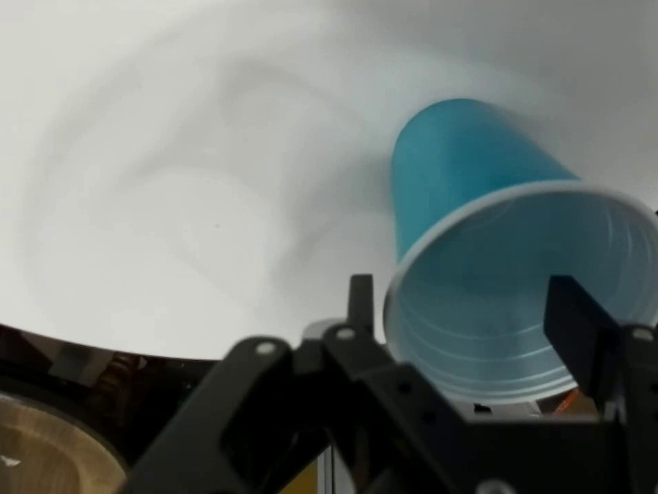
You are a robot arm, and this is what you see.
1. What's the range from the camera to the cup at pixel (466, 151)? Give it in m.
Approximately 0.177 meters.
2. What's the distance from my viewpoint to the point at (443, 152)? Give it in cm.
Approximately 18.6 centimeters.
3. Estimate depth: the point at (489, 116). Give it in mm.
Approximately 218 millimeters.
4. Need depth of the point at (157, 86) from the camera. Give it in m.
Approximately 0.234 meters.
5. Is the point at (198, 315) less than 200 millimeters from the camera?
No.
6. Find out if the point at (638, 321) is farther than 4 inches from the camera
Yes.
